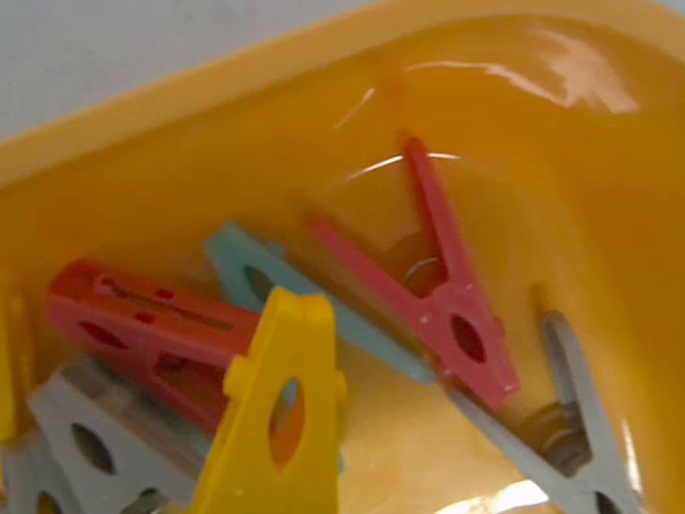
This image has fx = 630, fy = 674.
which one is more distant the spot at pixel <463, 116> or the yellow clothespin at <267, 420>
The spot at pixel <463, 116>.
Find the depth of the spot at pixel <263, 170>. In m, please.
About 0.136 metres.
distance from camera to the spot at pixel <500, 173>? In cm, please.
About 14.2 centimetres.
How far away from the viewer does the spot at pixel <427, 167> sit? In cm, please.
About 13.6 centimetres.
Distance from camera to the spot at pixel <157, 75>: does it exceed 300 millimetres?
No.
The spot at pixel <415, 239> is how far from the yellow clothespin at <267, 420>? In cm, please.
About 6.8 centimetres.
